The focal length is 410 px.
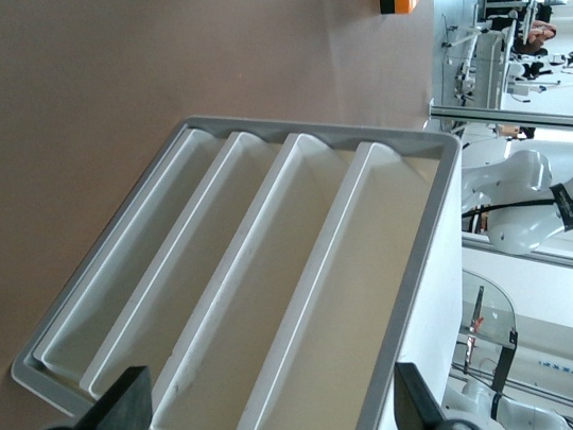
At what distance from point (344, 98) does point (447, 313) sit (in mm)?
531

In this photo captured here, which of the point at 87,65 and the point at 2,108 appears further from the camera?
the point at 87,65

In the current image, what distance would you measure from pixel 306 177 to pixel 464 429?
278mm

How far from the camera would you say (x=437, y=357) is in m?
0.38

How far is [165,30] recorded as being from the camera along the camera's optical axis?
1.347ft

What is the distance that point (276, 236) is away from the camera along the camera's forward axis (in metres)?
0.33

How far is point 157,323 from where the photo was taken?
331 millimetres

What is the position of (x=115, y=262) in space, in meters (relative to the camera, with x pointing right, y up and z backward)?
(-0.153, -0.043, -0.373)

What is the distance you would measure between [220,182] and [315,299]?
0.15 meters

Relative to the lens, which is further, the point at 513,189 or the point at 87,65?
the point at 513,189

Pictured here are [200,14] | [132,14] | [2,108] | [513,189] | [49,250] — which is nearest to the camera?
[2,108]

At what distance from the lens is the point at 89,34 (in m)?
0.35

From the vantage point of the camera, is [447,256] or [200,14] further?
[200,14]

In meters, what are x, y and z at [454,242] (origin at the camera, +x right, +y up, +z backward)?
(0.151, -0.025, -0.363)

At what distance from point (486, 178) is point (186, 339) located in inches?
30.60

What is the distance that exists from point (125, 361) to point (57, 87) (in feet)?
0.73

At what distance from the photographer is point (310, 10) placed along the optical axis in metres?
0.65

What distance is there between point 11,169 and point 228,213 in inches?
6.69

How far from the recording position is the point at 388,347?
9.37 inches

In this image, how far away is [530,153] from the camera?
82.7 centimetres

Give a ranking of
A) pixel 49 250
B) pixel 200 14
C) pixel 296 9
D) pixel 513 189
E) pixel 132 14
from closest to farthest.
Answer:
1. pixel 49 250
2. pixel 132 14
3. pixel 200 14
4. pixel 296 9
5. pixel 513 189

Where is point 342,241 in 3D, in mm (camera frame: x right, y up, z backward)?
(42, -20, -310)

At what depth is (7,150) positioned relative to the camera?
30.8 centimetres
